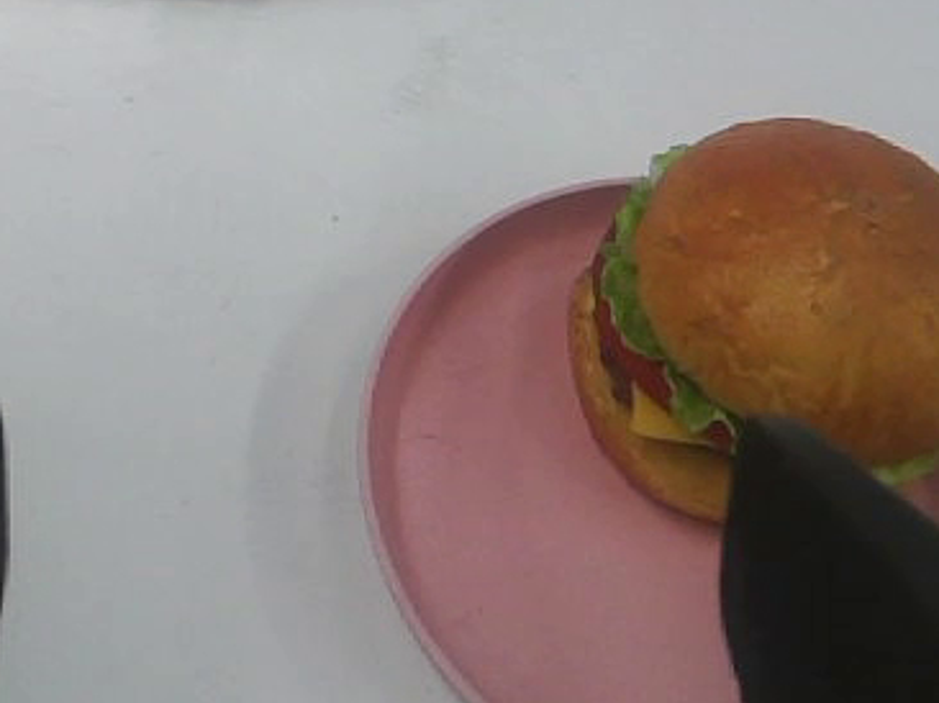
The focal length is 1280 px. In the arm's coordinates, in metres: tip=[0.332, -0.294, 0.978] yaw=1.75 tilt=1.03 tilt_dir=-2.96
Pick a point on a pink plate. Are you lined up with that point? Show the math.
Pink plate: at (509, 560)
Spot straight below the gripper: below the picture
Error right in the picture ≈ 0.041 m
Error up in the picture ≈ 0.086 m
Picture right, in the arm's axes = (cos(yaw), sin(yaw)) = (cos(1.75), sin(1.75)) = (-0.178, 0.984)
Picture up, in the arm's axes = (-sin(yaw), cos(yaw)) = (-0.984, -0.178)
Move = error right × picture right + error up × picture up = 0.041 × (-0.178, 0.984) + 0.086 × (-0.984, -0.178) = (-0.092, 0.025) m
Goal = tip + move = (0.332, -0.294) + (-0.092, 0.025) = (0.240, -0.269) m
Length of the move = √((-0.092)² + 0.025²) = 0.095 m
Lined up (within 0.02 m)? 0.095 ≥ 0.02, so no
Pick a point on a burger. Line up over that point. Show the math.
Burger: at (791, 319)
Spot straight below the gripper: below the picture
Error right in the picture ≈ 0.103 m
Error up in the picture ≈ 0.112 m
Picture right, in the arm's axes = (cos(yaw), sin(yaw)) = (cos(1.75), sin(1.75)) = (-0.178, 0.984)
Picture up, in the arm's axes = (-sin(yaw), cos(yaw)) = (-0.984, -0.178)
Move = error right × picture right + error up × picture up = 0.103 × (-0.178, 0.984) + 0.112 × (-0.984, -0.178) = (-0.129, 0.081) m
Goal = tip + move = (0.332, -0.294) + (-0.129, 0.081) = (0.203, -0.213) m
Length of the move = √((-0.129)² + 0.081²) = 0.152 m
Already lined up (within 0.02 m)? 0.152 ≥ 0.02, so no
